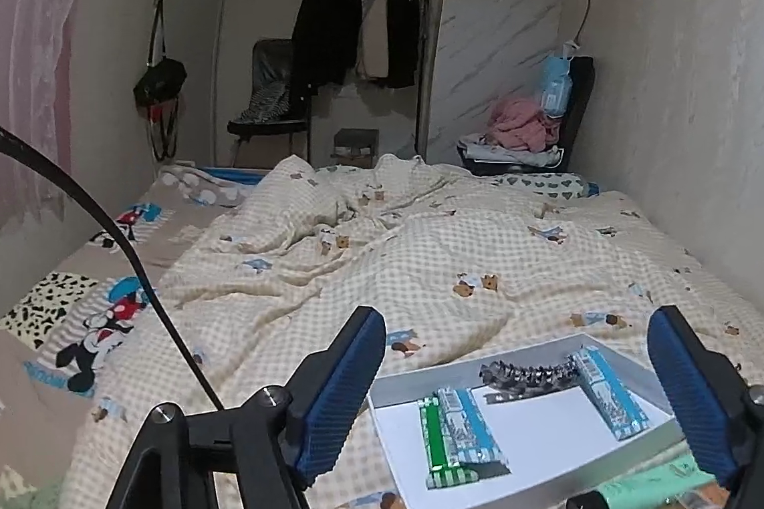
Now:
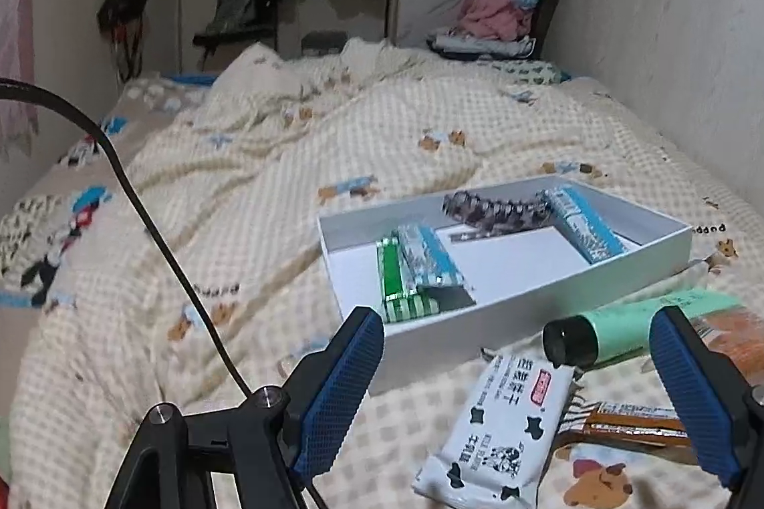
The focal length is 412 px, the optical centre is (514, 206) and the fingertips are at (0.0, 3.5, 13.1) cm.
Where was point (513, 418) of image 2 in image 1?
out of view
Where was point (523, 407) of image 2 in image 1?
out of view
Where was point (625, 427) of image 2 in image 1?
out of view
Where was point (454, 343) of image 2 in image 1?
out of view
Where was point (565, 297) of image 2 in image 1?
[585, 476]
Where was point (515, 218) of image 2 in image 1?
[544, 381]
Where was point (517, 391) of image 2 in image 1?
out of view
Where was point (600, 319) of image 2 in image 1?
[614, 496]
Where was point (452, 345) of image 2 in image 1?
out of view
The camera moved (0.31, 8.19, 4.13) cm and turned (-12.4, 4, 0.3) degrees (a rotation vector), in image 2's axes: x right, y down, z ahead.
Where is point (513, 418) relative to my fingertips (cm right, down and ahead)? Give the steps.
Same point in image 1: out of view, so can't triangulate
Estimated depth: about 17.7 cm
Right of the camera: about -0.1 cm
Down from the camera: about 10.1 cm
Offset = (right, down, depth) - fingertips = (-0.1, 10.1, 17.7) - (0.0, 3.5, 13.1) = (-0.1, 6.6, 4.6) cm
If I closed now, would that point be between the fingertips? no
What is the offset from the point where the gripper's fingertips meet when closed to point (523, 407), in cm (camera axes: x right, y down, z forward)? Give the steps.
Same point in image 1: out of view, so can't triangulate
Estimated depth: about 18.3 cm
Right of the camera: about 0.4 cm
Down from the camera: about 9.8 cm
Offset = (right, down, depth) - fingertips = (0.4, 9.8, 18.3) - (0.0, 3.5, 13.1) = (0.4, 6.3, 5.2) cm
If I closed now, would that point be between the fingertips? no
